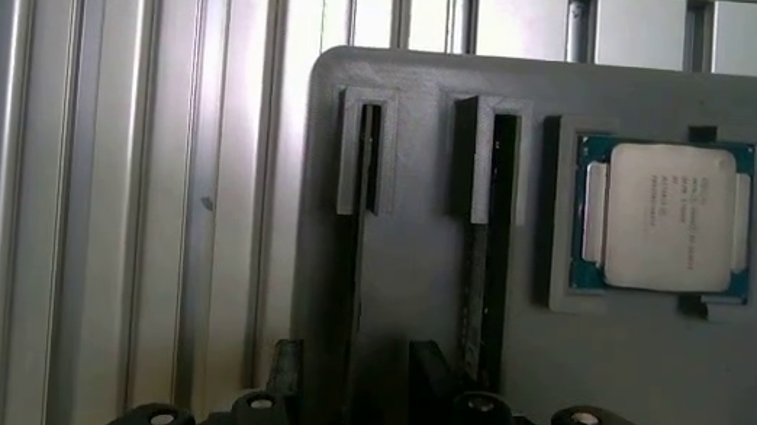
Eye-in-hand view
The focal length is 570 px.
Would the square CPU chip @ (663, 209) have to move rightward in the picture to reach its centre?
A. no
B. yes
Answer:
A
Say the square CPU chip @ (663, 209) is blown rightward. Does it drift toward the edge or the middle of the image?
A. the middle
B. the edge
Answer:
B
